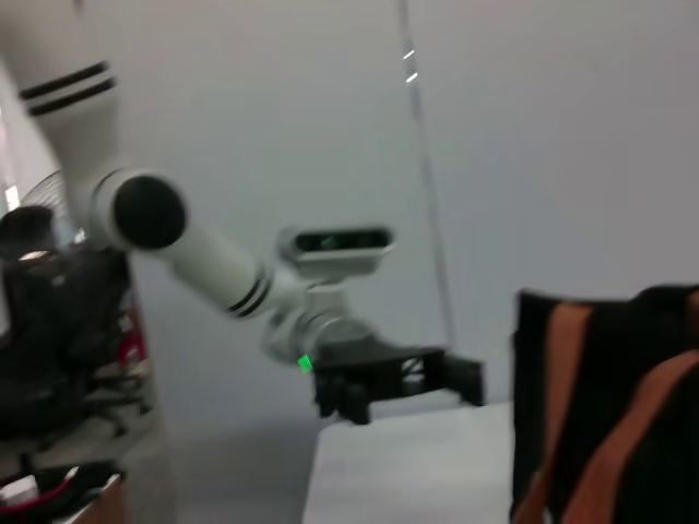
### I want to know how far the point at (636,174) is from the camera.
A. 0.854m B. 1.757m
A

### Would the point at (466,226) be more than 2m from the camera in this shot?
A. Yes B. No
B

### Find the distance between the point at (370,215) and the camera.
A. 1.446m B. 4.046m C. 2.418m D. 0.864m
D

### The point at (246,145) is less than 1.2m from camera, true?
A. No B. Yes
B

### How far would I have to move to get from the point at (636,174) to the point at (246,145) in a straight line?
A. 0.336m B. 1.116m C. 0.748m D. 0.502m
D

### What's the as-the-crow-flies distance from the point at (544,187) to the point at (370,215)?
A. 0.073m B. 0.129m C. 0.227m D. 0.042m
C

### Where along the depth axis is the point at (199,440), counting from the camera?
A. 0.938m B. 1.893m C. 0.465m
A

